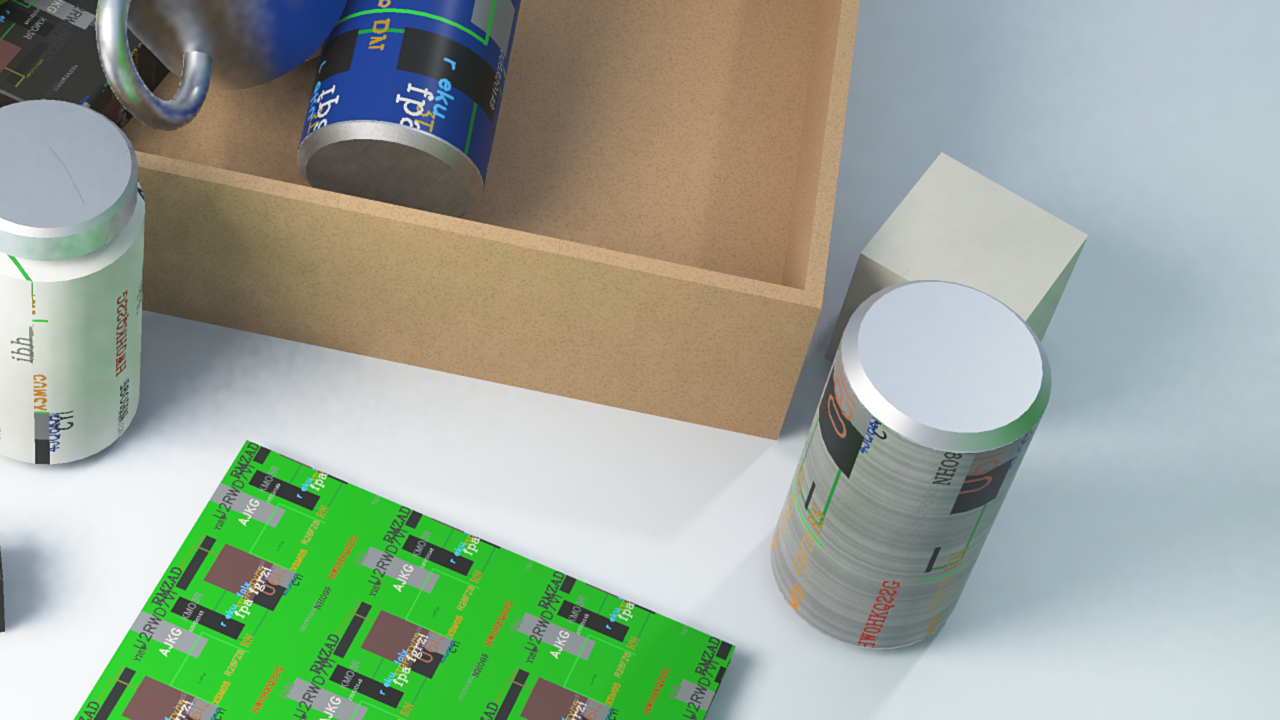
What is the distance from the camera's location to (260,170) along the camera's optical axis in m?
1.02

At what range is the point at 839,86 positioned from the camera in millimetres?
991

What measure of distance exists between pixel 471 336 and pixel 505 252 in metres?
0.05

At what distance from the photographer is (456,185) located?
0.98 metres

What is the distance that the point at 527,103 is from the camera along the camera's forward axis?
1060 mm

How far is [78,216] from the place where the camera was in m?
0.84

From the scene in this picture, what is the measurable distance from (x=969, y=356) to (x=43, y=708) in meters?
0.31

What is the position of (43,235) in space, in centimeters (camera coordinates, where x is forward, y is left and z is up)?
(83.8, 17.7, 3.7)

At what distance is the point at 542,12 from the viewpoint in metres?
1.09

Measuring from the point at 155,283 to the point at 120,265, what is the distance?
10.1cm

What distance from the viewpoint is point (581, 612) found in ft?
3.02

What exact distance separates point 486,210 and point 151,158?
0.15 meters

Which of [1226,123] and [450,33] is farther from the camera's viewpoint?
[1226,123]

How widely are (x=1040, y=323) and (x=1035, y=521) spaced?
0.07 metres

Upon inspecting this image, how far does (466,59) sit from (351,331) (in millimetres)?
103

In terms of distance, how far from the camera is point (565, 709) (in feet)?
2.94

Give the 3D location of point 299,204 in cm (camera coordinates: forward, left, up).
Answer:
(92.2, 11.1, 5.1)

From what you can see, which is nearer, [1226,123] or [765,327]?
[765,327]

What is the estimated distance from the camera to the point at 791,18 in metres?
1.11

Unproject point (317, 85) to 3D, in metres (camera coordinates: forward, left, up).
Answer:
(0.983, 0.112, 0.096)
